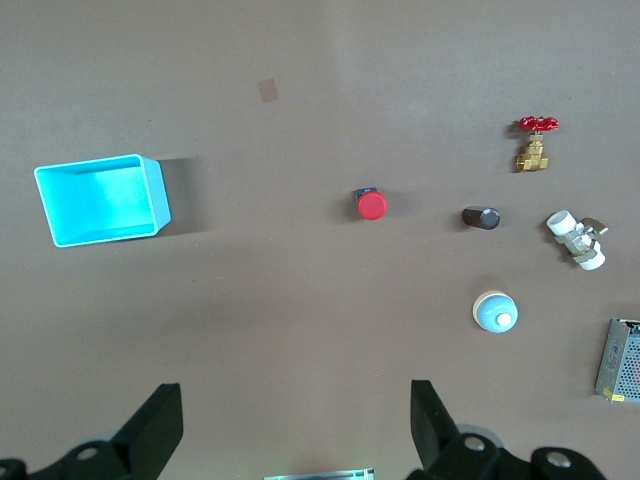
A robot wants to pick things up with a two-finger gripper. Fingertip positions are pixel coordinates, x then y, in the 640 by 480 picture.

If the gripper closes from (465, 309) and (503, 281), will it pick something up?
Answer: No

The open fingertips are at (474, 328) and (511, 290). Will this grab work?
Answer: Yes

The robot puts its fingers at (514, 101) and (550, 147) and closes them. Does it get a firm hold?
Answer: No

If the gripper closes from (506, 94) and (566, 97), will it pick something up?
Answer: No

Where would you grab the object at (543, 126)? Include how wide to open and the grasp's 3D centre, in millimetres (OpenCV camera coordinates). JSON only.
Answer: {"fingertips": [[515, 136], [549, 115]], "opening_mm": 54, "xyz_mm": [299, -169, 549]}

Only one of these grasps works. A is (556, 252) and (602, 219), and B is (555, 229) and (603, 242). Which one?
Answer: A

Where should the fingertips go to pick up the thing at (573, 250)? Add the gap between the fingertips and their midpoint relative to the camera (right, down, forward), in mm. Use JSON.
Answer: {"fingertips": [[556, 250], [599, 216]], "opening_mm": 79, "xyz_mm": [385, -16, 582]}

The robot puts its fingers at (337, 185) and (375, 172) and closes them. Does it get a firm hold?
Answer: No

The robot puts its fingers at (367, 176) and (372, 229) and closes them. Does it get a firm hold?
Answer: Yes

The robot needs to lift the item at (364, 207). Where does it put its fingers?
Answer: [[355, 219], [383, 187]]

